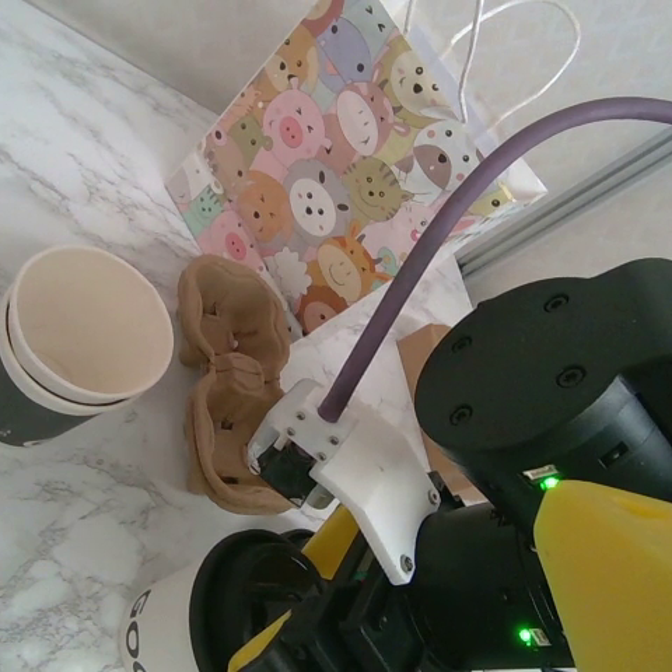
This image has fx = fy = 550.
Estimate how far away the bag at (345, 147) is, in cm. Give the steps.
Actual span ≈ 22.6 cm
Opposite edges: (249, 267), (419, 58)
Span in pixels = √((419 - 249)² + (267 - 58)²) = 269 px
Distance from the camera = focal length × actual span / span in pixels = 550 × 22.6 / 269 = 46.2 cm
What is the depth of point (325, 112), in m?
0.424
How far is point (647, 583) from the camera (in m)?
0.069
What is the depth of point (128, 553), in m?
0.364
